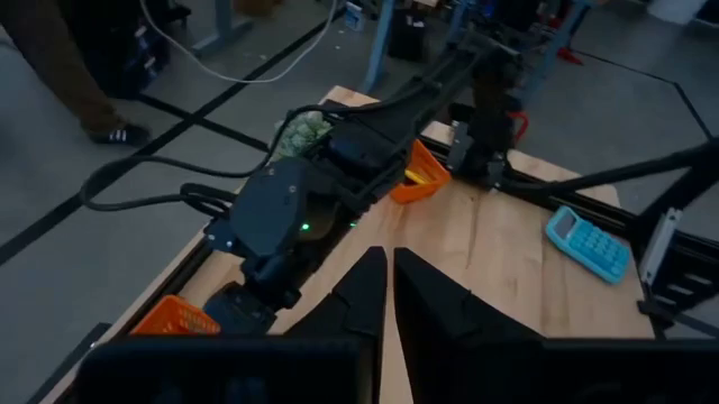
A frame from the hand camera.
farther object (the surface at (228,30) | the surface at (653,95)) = the surface at (653,95)
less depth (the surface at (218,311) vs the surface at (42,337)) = the surface at (218,311)
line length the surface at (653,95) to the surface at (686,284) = 13.0 ft
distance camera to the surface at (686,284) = 2.6 ft
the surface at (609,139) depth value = 9.4 ft
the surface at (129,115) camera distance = 6.7 ft
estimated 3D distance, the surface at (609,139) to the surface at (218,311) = 11.1 ft
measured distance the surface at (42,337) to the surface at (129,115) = 4.3 ft
